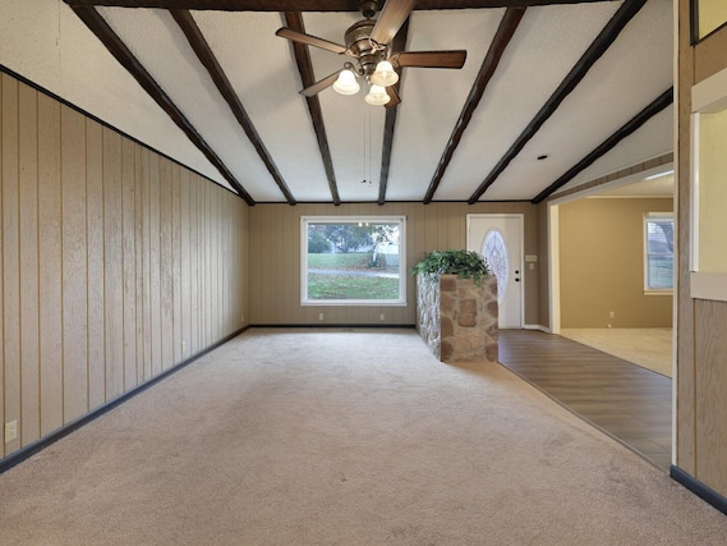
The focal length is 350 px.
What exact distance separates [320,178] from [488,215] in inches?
129

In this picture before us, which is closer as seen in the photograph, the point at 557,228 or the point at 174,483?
the point at 174,483

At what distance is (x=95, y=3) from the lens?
2.18 m

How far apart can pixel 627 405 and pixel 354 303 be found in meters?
4.46

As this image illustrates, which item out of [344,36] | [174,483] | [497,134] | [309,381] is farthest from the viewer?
[497,134]

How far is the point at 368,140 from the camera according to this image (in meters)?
4.38

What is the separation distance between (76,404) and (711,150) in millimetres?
4333

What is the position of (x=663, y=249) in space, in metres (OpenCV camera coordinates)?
(5.54, -0.42, 6.45)

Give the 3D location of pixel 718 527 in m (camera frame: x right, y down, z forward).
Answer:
(1.61, 1.15, 1.58)

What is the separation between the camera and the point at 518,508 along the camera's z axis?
67.2 inches

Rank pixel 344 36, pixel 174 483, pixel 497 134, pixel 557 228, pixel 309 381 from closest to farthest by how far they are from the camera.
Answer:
pixel 174 483
pixel 344 36
pixel 309 381
pixel 497 134
pixel 557 228

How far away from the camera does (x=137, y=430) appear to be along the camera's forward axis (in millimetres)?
2511

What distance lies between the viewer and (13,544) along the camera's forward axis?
1469 millimetres

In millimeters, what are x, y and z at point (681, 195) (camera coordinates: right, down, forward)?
(1740, -427, 1914)

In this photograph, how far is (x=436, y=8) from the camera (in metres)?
2.37

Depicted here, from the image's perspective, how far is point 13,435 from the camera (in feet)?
6.79

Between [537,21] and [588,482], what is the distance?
10.3 feet

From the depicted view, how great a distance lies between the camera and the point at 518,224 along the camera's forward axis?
259 inches

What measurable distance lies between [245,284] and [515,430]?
5.30 meters

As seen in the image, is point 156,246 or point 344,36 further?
point 156,246

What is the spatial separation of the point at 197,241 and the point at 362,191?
9.20 feet

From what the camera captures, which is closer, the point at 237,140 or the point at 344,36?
the point at 344,36

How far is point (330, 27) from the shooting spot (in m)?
2.67
